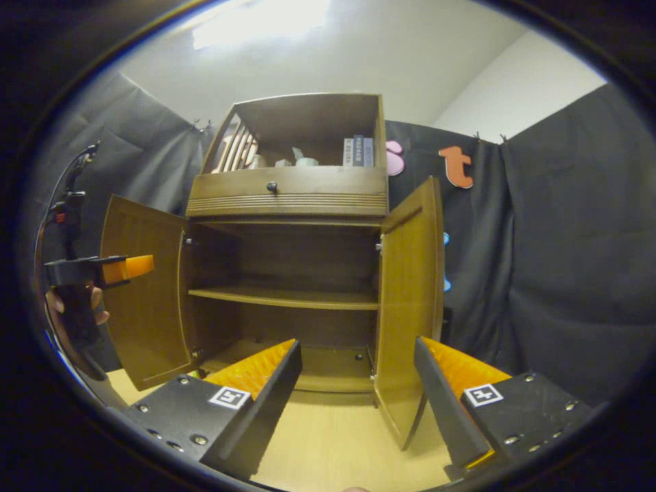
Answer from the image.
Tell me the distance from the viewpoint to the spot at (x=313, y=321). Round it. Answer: Looks like 67 cm.
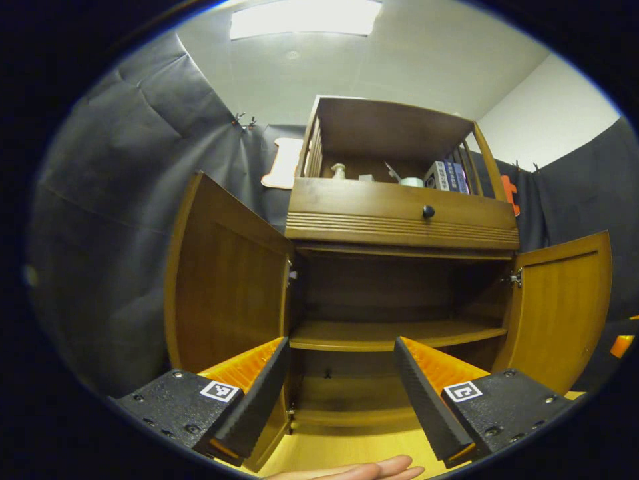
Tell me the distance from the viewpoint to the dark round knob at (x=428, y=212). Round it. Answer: Looks like 37 cm.
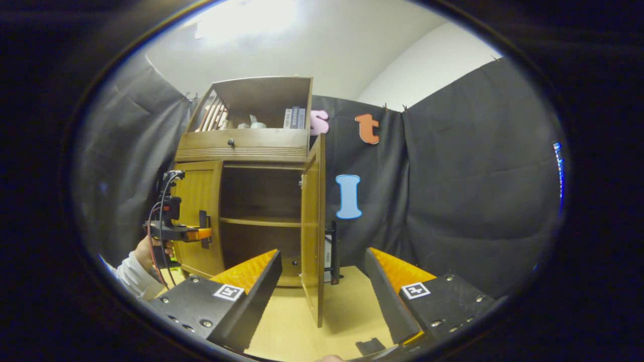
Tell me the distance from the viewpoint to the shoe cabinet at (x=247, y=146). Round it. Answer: Looks like 44 cm.
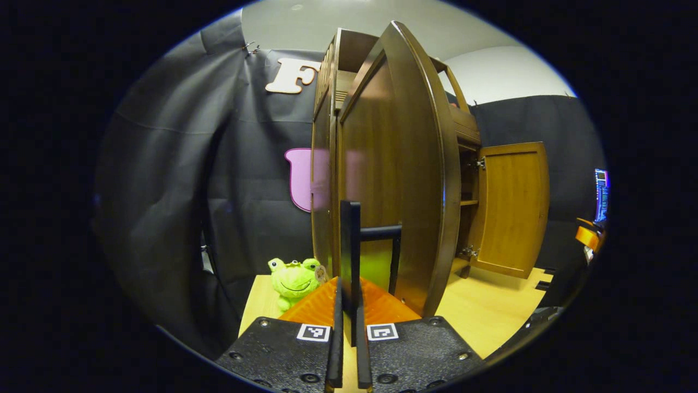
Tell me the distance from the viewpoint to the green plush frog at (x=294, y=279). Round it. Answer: Looks like 37 cm.
